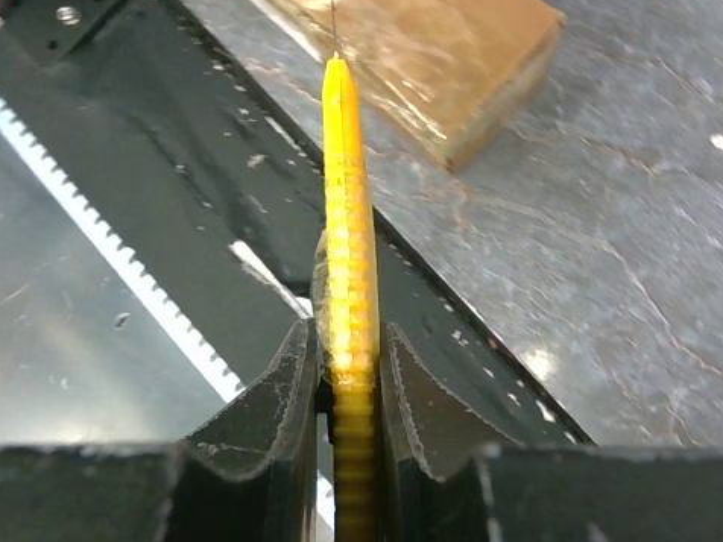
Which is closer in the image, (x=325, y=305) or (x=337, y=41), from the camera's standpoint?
(x=325, y=305)

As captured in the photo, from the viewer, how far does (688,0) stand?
0.30 meters

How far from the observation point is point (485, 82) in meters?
0.25

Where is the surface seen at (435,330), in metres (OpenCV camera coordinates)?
(0.039, 0.031, 0.318)

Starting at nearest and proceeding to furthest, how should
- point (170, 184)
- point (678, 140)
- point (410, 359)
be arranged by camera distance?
1. point (410, 359)
2. point (678, 140)
3. point (170, 184)

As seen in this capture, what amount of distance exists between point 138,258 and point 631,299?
27.2 cm

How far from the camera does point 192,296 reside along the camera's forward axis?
13.35 inches

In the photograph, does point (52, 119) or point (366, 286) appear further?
point (52, 119)

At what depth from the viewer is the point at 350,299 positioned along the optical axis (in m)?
0.12

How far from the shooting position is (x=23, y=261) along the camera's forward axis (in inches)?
14.12

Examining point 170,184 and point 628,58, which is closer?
point 628,58

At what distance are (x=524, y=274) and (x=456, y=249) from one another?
38 mm

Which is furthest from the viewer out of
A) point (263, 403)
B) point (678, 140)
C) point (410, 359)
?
point (678, 140)

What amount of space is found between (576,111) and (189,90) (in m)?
0.22

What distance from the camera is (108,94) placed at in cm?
35.1

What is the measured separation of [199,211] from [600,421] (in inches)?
9.61

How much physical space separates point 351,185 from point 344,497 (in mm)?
62

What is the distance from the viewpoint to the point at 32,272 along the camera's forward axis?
1.173 feet

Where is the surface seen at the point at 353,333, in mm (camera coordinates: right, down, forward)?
(-2, 12, 118)

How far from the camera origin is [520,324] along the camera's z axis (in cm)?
31.1

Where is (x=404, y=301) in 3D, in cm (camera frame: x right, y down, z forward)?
(2.3, 1.6, 32.0)

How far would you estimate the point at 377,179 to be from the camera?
0.33 meters

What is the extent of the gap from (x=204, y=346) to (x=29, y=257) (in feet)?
0.41
